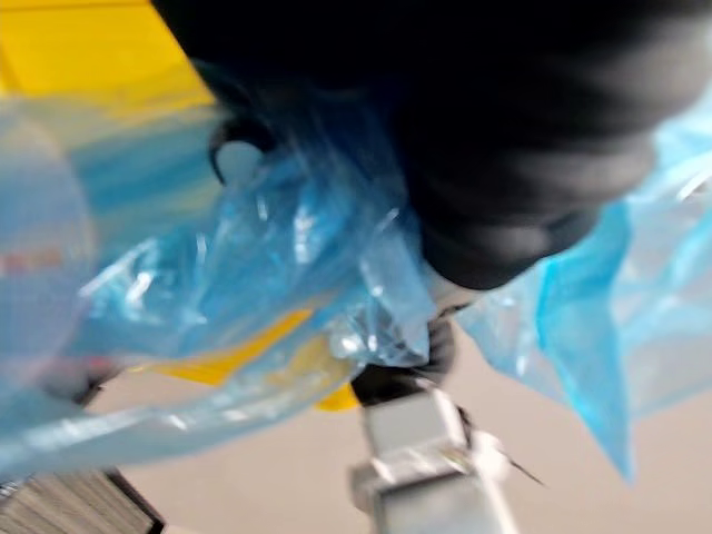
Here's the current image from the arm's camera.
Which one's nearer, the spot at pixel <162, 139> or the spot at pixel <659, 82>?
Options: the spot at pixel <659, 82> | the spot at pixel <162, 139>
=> the spot at pixel <659, 82>
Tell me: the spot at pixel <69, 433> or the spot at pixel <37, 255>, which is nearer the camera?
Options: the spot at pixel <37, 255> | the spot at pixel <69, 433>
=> the spot at pixel <69, 433>
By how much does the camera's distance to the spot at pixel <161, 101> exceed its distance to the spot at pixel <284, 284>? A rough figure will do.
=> 3 cm.
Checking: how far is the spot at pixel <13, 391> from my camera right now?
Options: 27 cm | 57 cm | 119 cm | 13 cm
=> 13 cm
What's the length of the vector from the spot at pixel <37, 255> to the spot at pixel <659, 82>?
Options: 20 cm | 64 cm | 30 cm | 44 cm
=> 20 cm
